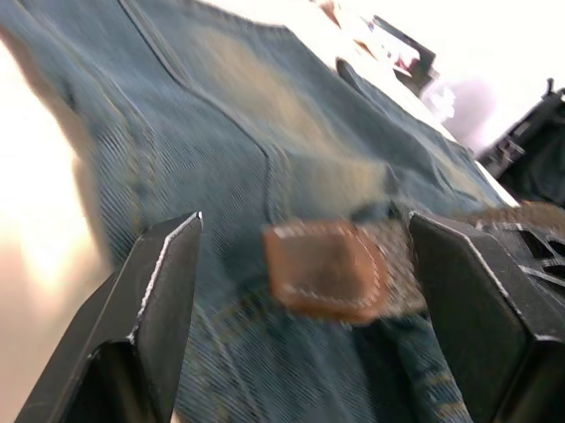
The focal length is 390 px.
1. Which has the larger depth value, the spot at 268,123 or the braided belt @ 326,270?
The spot at 268,123.
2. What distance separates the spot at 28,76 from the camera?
5.0 inches.
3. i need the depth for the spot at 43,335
3.3 inches.
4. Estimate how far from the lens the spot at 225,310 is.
4.7 inches.
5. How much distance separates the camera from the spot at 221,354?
4.3 inches.
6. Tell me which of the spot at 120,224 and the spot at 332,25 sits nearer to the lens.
The spot at 120,224.
